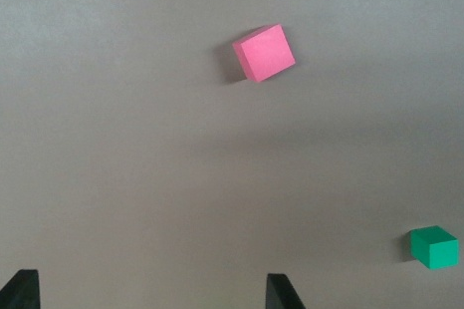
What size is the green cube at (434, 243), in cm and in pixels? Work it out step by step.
Physical span ~ 7.2 cm
Edges: (434, 226), (434, 268)
Span in pixels = 268 - 226 = 42 px
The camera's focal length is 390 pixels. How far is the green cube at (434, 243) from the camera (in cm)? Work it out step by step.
Distance = focal length * physical span / span in pixels = 390 * 7.2 / 42 = 66.9 cm
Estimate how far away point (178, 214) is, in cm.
65.2
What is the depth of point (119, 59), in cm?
57.8
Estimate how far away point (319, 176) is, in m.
0.65
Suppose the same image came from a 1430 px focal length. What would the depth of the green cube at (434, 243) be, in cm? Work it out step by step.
Distance = focal length * physical span / span in pixels = 1430 * 7.2 / 42 = 245.1 cm
